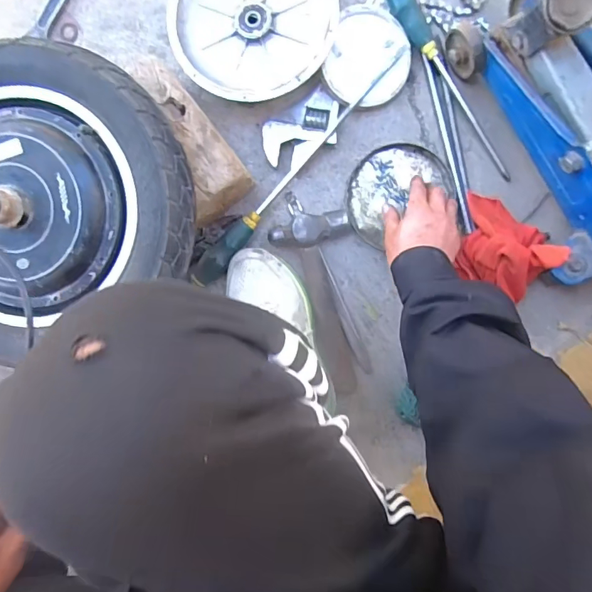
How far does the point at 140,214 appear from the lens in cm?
48.8

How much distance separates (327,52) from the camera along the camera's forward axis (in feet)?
1.866

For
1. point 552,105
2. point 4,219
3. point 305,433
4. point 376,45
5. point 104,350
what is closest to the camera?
point 104,350

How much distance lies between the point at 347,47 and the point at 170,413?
0.574 m

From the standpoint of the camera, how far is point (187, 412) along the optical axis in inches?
6.63

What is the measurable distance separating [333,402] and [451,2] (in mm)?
569

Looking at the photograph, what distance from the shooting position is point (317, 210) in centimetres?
63.2

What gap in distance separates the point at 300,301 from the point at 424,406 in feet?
0.821

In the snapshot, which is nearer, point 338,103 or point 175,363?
point 175,363

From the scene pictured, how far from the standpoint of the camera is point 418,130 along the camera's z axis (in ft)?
2.028

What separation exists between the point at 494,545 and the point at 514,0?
0.634 metres

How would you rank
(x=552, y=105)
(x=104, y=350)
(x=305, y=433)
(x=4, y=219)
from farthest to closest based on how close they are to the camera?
(x=552, y=105), (x=4, y=219), (x=305, y=433), (x=104, y=350)

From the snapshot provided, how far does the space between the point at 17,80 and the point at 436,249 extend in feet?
1.647

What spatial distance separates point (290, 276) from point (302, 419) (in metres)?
0.398

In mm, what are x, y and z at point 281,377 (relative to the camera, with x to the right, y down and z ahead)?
(-7, 39, 213)

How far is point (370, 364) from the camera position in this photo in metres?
0.652

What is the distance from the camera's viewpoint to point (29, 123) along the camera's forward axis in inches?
18.99

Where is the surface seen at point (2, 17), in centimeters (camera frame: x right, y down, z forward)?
(-41.5, -39.3, 63.1)

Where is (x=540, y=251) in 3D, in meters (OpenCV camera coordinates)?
(0.315, -0.057, 0.576)

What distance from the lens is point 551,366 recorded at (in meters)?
0.371

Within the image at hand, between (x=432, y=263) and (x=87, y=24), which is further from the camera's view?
(x=87, y=24)

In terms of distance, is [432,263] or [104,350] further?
[432,263]

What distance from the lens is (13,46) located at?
47.7 centimetres
